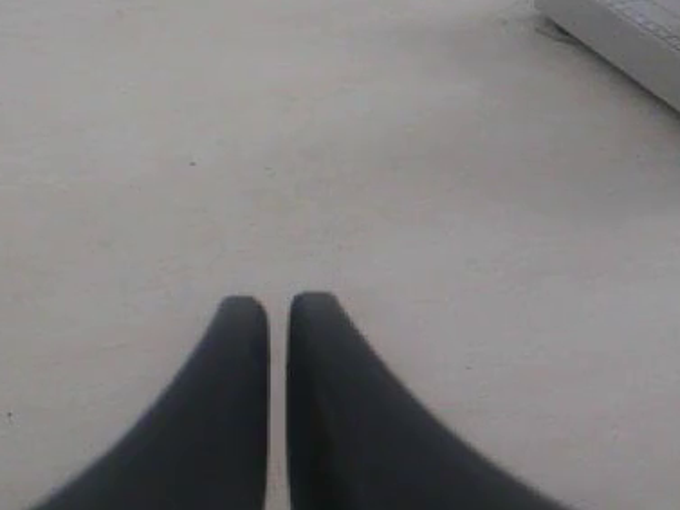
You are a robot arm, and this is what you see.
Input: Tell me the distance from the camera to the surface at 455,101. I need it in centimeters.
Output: Looks like 51.9 cm.
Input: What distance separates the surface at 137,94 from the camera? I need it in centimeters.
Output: 50.7 cm, roughly.
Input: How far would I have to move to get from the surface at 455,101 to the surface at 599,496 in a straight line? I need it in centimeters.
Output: 26.4 cm
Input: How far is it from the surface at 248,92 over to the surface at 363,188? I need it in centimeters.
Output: My estimate is 11.4 cm.
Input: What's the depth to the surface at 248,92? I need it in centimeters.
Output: Estimated at 51.6 cm.
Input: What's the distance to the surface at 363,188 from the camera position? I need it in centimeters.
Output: Depth: 44.9 cm.
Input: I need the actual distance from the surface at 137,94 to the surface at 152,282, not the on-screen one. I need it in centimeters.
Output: approx 16.6 cm
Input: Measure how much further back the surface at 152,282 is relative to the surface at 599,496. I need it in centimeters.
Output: By about 6.4 cm.
